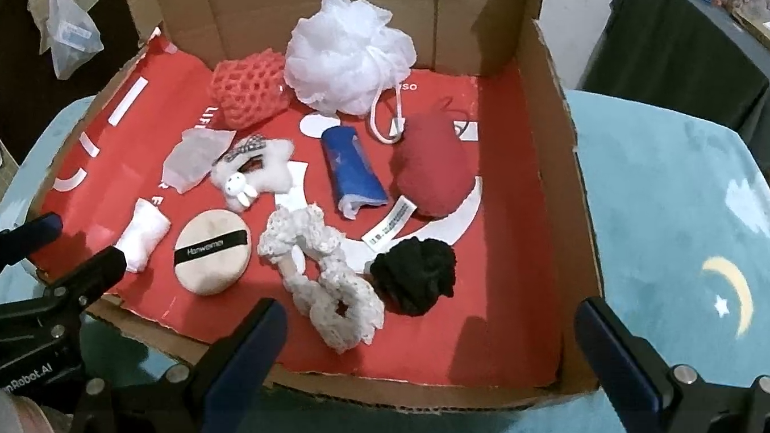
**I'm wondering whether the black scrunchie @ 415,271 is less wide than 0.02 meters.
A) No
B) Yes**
A

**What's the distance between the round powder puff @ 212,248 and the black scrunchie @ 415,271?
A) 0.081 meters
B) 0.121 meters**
B

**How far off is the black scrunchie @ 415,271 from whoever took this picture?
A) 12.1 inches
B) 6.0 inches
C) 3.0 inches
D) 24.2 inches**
B

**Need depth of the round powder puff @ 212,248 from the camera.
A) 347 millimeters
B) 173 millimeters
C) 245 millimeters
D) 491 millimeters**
B

